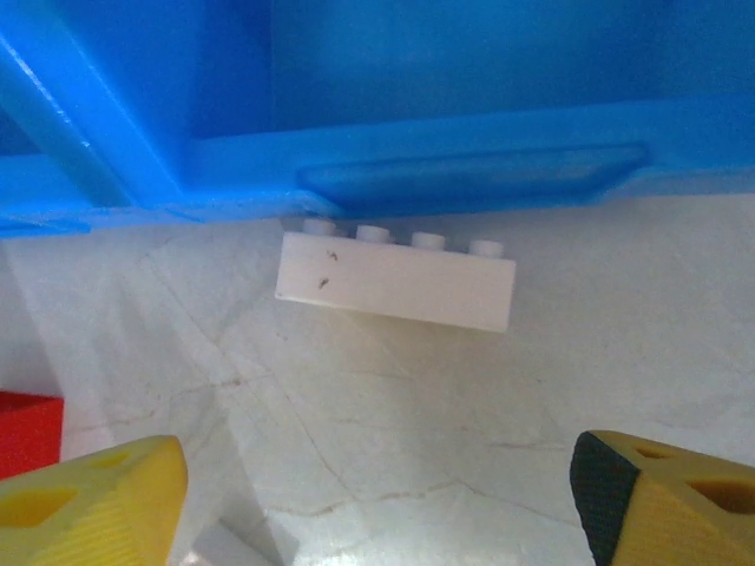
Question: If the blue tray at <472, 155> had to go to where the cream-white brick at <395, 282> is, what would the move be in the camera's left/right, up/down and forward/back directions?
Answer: left: 15 millimeters, then down: 27 millimeters, then forward: 27 millimeters

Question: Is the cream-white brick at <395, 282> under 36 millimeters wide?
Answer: yes

